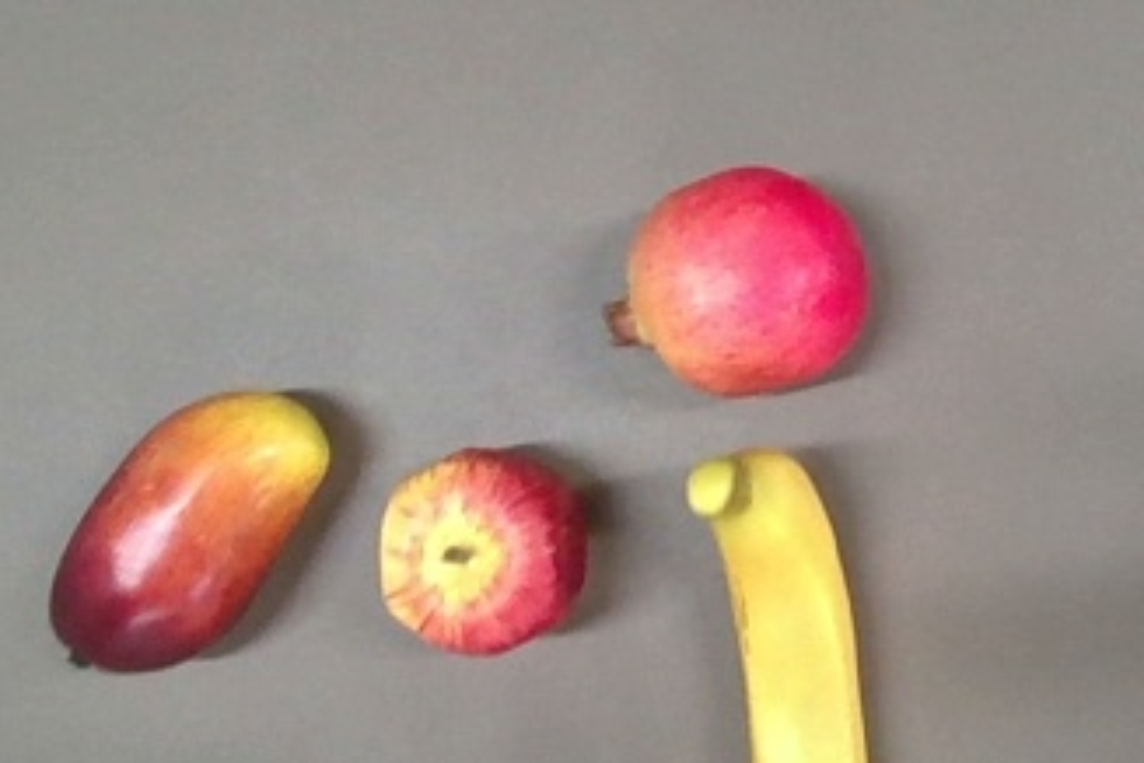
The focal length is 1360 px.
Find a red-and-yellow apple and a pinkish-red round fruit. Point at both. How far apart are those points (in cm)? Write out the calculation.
Red-and-yellow apple: at (481, 551), depth ≈ 43.7 cm
Pinkish-red round fruit: at (746, 281), depth ≈ 41.6 cm
Gap in the image plane ≈ 11.9 cm
Depth gap = 43.7 - 41.6 = 2.1 cm
Total distance = √(gap in the image plane² + depth gap²) = √(11.9² + 2.1²) = 12.1 cm
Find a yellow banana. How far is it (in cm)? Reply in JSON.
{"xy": [792, 712], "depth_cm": 44.5}
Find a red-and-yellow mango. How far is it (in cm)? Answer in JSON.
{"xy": [187, 526], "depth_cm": 46.0}
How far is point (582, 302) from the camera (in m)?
0.494
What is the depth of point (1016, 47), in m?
0.472
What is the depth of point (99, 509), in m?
0.468
